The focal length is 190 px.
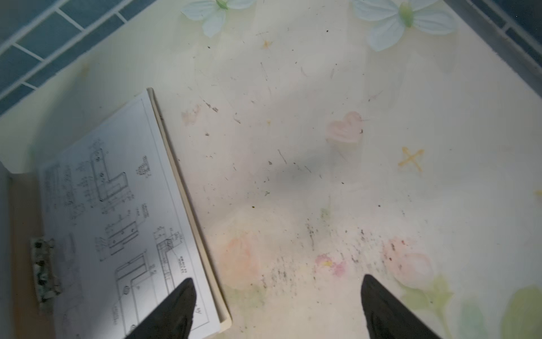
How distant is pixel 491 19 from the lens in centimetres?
19.1

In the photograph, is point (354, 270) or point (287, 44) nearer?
point (354, 270)

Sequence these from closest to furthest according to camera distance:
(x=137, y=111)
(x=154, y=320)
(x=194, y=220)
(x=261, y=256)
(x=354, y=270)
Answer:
(x=154, y=320) < (x=354, y=270) < (x=261, y=256) < (x=194, y=220) < (x=137, y=111)

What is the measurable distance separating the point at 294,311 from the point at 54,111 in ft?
1.52

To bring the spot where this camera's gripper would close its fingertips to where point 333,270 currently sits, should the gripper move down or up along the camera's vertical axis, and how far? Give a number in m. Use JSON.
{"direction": "down", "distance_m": 0.032}

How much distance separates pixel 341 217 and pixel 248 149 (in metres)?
0.12

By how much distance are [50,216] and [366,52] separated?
46.4 cm

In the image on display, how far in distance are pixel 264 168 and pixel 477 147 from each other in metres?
0.20

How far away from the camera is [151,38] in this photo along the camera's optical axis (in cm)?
29.6

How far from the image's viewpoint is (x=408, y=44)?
0.671 feet

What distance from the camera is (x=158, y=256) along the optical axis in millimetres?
223

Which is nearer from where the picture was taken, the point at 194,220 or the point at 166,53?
the point at 194,220

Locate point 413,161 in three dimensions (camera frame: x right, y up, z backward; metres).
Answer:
(0.132, 0.014, -0.182)

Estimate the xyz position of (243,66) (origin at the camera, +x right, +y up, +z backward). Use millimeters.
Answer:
(-42, 134, -247)

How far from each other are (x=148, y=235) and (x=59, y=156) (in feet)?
0.68

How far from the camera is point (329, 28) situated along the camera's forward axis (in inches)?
9.03

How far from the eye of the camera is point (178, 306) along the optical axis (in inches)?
3.02

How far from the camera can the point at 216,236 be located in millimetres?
212

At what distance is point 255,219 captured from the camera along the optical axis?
20.6cm

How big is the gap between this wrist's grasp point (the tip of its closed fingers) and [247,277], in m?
0.12

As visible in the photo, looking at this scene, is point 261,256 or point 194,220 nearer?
point 261,256

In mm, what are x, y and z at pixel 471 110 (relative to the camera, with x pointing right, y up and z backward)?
(185, 59, -179)

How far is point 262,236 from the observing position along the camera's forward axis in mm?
201

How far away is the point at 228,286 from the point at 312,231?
0.336 feet

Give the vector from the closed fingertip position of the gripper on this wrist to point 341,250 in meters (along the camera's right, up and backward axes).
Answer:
(0.065, -0.015, -0.087)

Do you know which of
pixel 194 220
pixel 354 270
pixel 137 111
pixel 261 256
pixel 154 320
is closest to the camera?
pixel 154 320

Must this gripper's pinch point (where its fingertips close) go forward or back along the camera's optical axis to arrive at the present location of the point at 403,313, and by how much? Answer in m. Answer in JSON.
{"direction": "back", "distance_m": 0.026}
